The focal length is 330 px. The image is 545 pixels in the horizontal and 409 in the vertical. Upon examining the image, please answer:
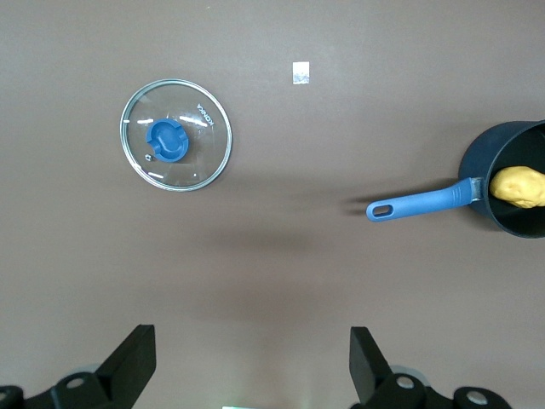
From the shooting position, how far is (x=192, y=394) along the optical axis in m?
0.656

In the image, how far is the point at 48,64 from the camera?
1.595ft

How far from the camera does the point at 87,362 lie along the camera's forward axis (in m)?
0.634

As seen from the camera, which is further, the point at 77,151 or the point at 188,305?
the point at 188,305

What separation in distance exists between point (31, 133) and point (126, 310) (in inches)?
13.24

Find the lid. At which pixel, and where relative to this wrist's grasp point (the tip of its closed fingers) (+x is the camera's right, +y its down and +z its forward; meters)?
(174,135), offset (-0.132, -0.166, 0.303)

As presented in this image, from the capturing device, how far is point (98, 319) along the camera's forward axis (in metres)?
0.607

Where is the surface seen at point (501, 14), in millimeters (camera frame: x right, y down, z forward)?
(325, -278, 471)

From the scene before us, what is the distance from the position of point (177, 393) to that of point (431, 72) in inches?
29.00

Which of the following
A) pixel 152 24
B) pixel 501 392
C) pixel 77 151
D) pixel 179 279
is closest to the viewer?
pixel 152 24

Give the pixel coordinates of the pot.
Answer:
[511,145]

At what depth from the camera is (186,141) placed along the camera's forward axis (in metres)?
0.471

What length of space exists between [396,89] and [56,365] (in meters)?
0.790

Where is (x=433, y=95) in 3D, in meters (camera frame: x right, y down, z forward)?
(0.242, -0.172, 0.502)

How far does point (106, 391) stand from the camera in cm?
10.9

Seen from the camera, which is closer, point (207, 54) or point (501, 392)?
point (207, 54)

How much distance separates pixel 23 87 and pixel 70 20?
125 millimetres

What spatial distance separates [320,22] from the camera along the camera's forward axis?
18.63 inches

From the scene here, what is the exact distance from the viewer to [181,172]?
20.76 inches
